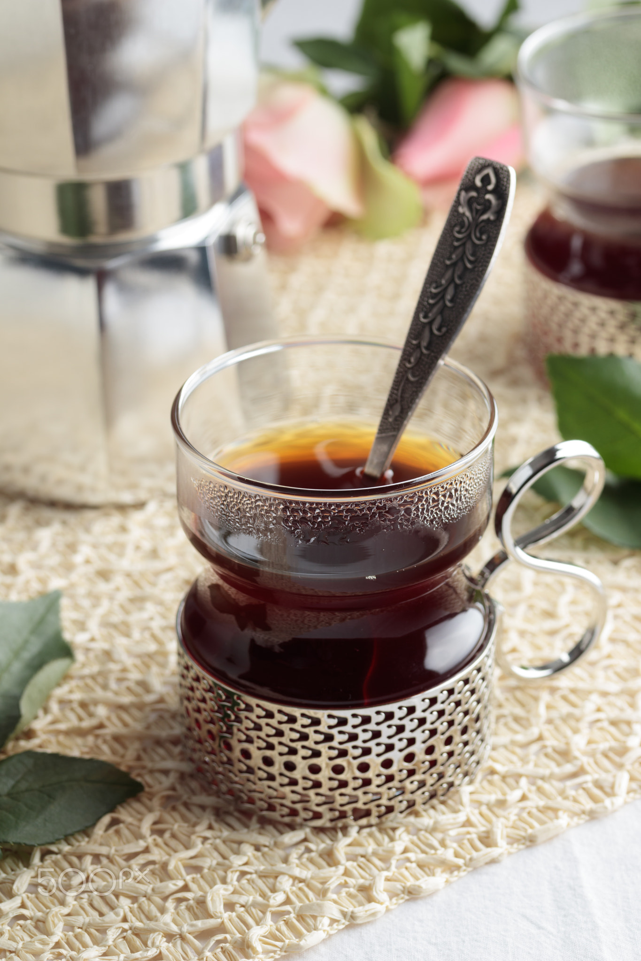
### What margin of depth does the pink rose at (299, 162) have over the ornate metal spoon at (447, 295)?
Subtracting the depth of the ornate metal spoon at (447, 295) from that of the pink rose at (299, 162) gives 0.196 m.

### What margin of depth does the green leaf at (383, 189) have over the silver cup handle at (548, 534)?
Subtracting the depth of the silver cup handle at (548, 534) from that of the green leaf at (383, 189) gives 0.196 m.

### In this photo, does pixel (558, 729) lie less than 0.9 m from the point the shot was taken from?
yes

